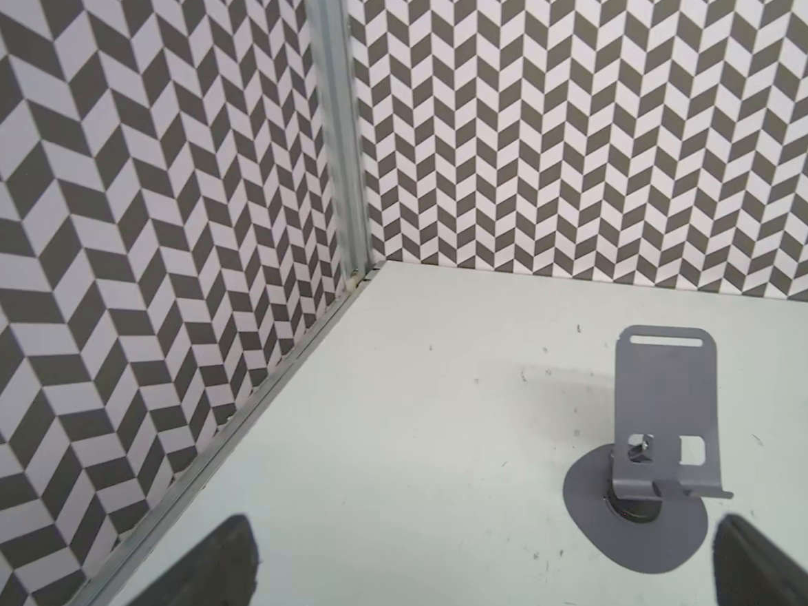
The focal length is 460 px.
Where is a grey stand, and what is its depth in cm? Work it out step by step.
Position in the image: (632, 492)
Opposite edges: (618, 563), (706, 333)
Span in the image = √((706 − 618)² + (563 − 333)²) = 246 px
True span ≈ 13.3 cm
Depth = focal length × true span / span in the image = 460 × 13.3 / 246 = 24.9 cm
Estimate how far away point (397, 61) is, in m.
0.513
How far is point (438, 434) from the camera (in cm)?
34.2
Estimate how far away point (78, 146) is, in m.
0.267
